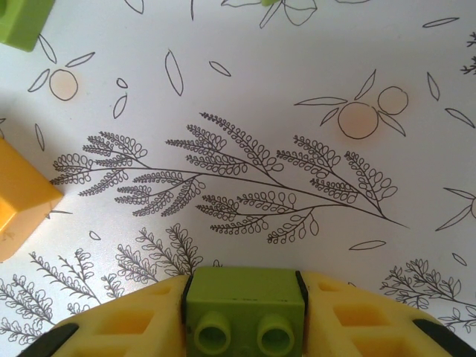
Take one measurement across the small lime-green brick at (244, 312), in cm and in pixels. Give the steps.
Real span ≈ 3.1 cm
Edges: (186, 312), (304, 312)
Span in the image = 304 − 186 = 118 px
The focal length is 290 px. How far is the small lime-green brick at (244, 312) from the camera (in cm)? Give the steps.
Distance from the camera = focal length × real span ÷ span in the image = 290 × 3.1 ÷ 118 = 7.6 cm
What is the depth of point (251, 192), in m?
0.09
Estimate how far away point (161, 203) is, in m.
0.09
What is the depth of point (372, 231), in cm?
9.0
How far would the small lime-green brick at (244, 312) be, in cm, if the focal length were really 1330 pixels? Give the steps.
Distance from the camera = focal length × real span ÷ span in the image = 1330 × 3.1 ÷ 118 = 34.9 cm
